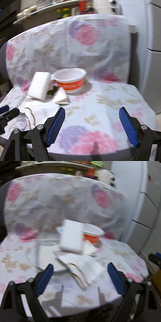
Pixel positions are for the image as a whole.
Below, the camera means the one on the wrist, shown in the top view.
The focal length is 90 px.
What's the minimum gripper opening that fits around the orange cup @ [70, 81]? 12 centimetres
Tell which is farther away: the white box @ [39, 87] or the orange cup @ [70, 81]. The orange cup
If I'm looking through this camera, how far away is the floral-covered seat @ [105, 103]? 31 centimetres
